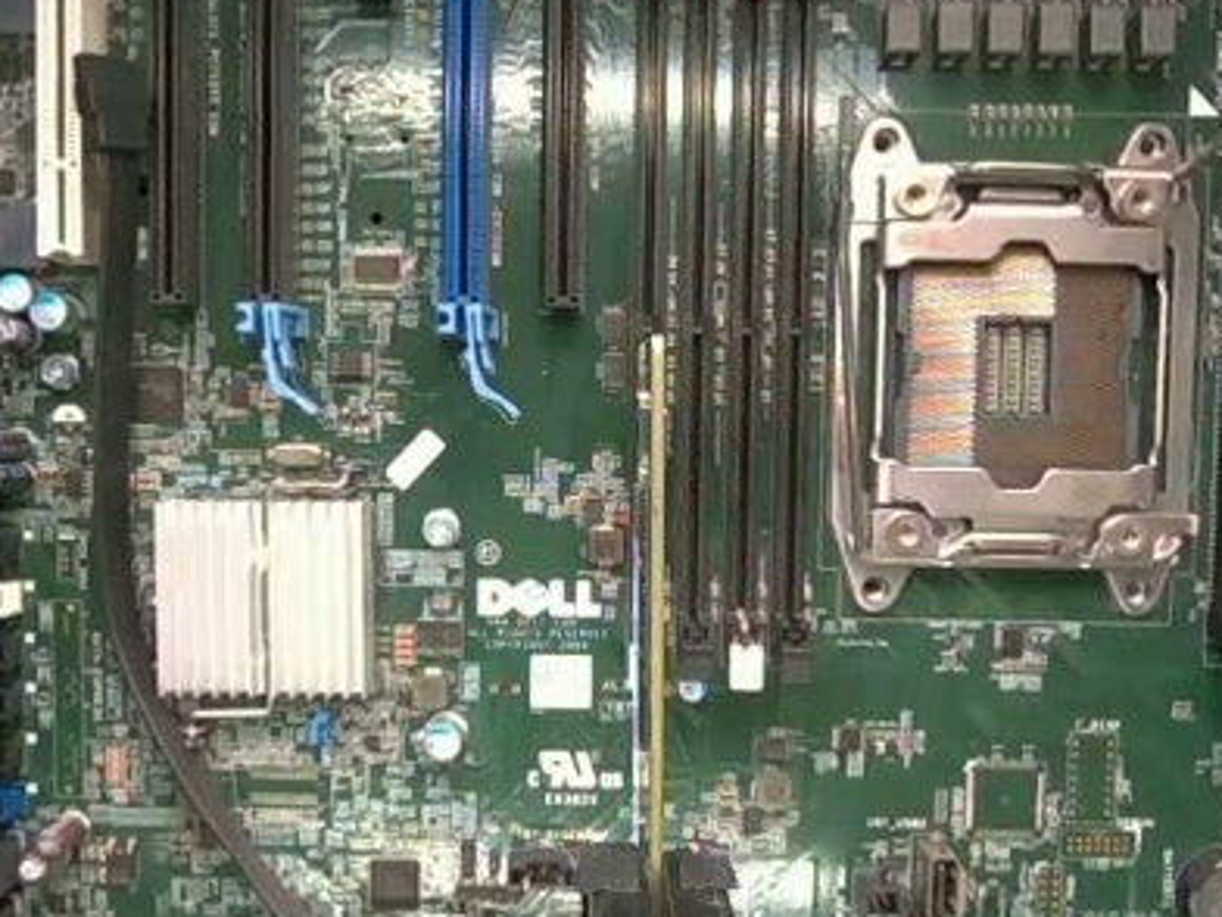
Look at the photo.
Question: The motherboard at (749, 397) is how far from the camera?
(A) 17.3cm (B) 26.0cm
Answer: B

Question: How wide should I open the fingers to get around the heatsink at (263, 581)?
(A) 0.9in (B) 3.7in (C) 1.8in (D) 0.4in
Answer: C

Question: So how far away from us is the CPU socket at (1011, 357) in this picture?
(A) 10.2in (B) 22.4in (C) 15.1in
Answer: A

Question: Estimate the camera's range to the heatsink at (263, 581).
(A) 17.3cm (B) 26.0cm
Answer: B

